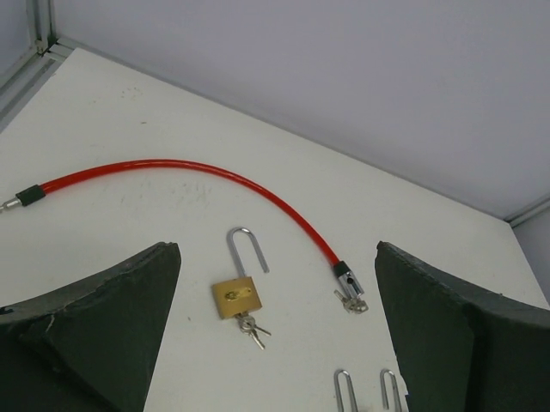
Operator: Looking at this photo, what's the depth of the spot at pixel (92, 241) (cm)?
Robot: 40.8 cm
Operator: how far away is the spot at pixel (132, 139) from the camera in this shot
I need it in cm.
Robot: 52.4 cm
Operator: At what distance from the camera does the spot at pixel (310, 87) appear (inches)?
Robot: 26.1 in
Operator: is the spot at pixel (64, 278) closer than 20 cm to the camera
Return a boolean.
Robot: False
